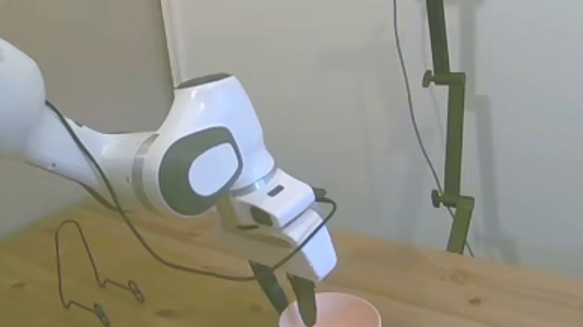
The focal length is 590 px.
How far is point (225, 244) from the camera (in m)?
0.812
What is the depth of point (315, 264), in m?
0.662
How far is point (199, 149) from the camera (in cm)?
61.3
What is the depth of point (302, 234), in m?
0.658
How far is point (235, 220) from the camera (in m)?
0.707
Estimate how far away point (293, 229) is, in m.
0.658
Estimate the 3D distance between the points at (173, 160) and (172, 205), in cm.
4.8
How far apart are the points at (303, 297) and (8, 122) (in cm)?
42.9
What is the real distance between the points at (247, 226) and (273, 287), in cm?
12.8
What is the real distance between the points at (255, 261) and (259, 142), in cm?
18.4
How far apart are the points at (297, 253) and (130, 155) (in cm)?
22.1
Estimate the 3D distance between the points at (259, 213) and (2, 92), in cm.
32.2
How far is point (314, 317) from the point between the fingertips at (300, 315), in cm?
4.3
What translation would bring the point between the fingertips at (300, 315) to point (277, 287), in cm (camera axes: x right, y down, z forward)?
-2.8, -3.3, 1.7
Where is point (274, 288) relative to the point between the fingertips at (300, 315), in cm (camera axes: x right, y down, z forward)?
-3.2, -3.2, 1.4
